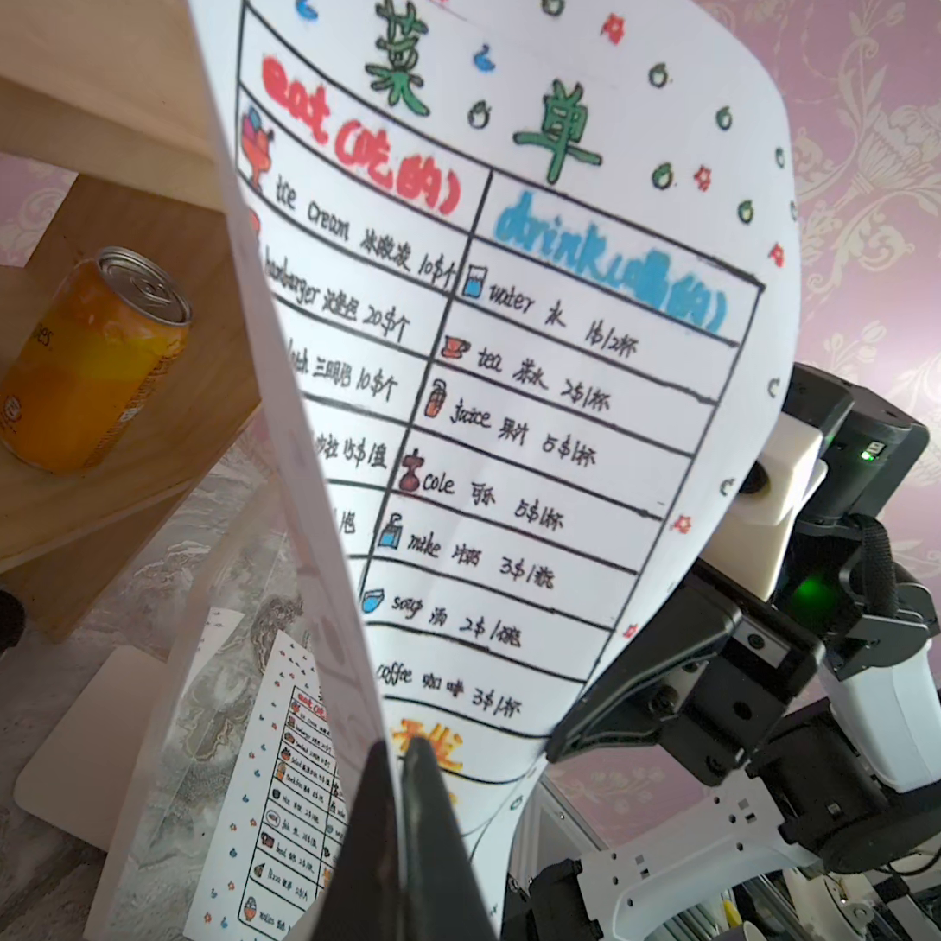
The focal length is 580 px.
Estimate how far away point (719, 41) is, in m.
0.124
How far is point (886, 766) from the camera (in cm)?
40.4
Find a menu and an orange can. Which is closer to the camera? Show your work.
Menu: at (503, 136), depth ~ 12.7 cm
Orange can: at (105, 345), depth ~ 29.0 cm
Compare the depths: 12.7 < 29.0
Closer: menu
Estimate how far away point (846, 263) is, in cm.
67.6
